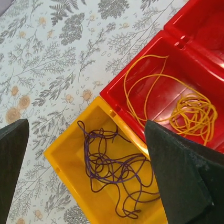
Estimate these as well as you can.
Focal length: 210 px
Please say distance from gripper finger tip until the yellow bin located at (x=62, y=153). Tell me briefly.
The gap is 18.0 centimetres.

